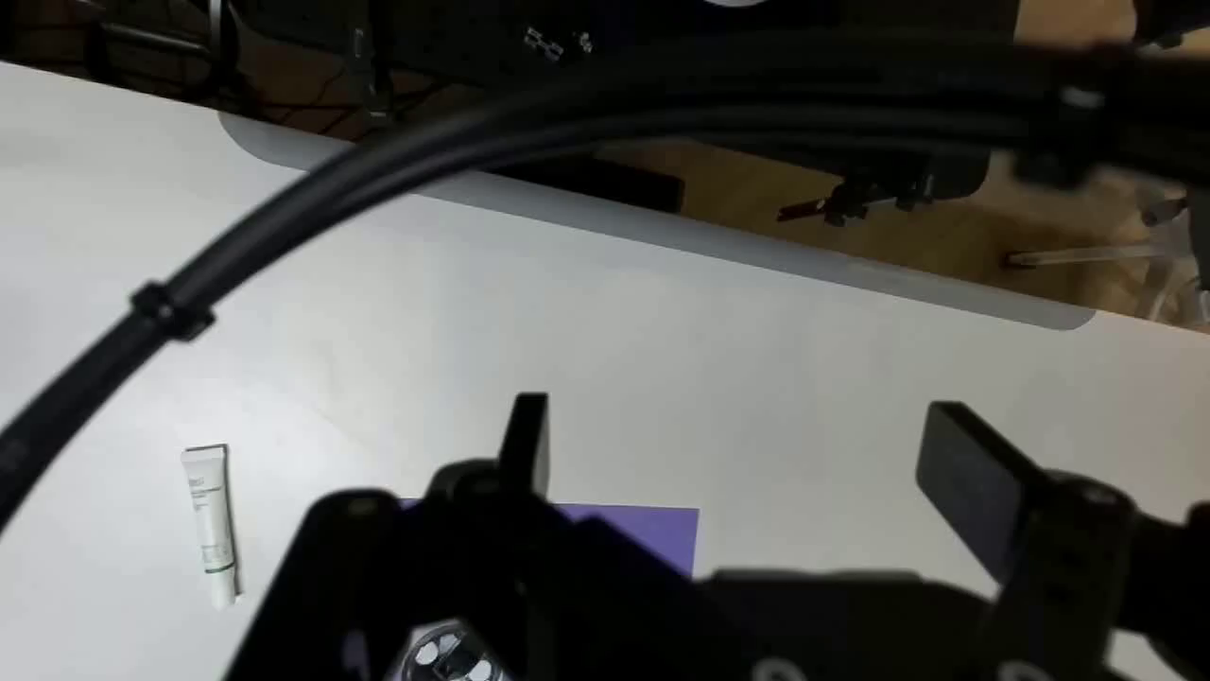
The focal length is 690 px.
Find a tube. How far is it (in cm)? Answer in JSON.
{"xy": [210, 515], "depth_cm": 61.0}
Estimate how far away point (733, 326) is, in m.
0.723
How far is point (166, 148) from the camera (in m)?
0.576
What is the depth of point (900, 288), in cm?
76.9
